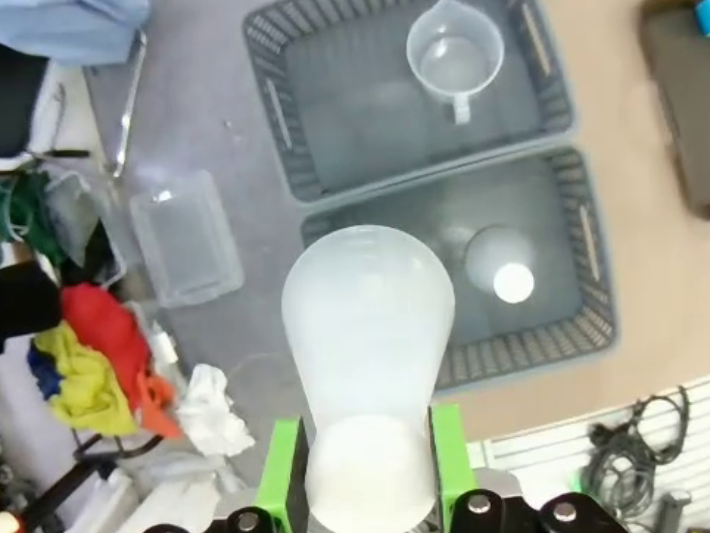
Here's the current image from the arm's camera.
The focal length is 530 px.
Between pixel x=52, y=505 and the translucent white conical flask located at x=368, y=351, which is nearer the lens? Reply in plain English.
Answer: The translucent white conical flask located at x=368, y=351, I think.
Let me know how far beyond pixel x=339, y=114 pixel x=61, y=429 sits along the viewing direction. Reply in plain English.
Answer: It's 126 centimetres farther away.
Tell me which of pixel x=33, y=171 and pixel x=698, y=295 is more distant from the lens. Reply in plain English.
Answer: The more distant is pixel x=33, y=171.
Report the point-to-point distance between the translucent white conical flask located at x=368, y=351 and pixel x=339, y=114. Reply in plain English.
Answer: About 51 centimetres.
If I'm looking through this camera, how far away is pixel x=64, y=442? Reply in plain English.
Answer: Roughly 190 centimetres from the viewpoint.
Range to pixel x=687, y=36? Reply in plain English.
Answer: Looks like 55 centimetres.
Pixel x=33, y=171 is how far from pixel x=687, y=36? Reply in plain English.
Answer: That's roughly 182 centimetres.
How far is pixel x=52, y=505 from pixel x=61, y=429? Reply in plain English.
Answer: Looks like 52 centimetres.
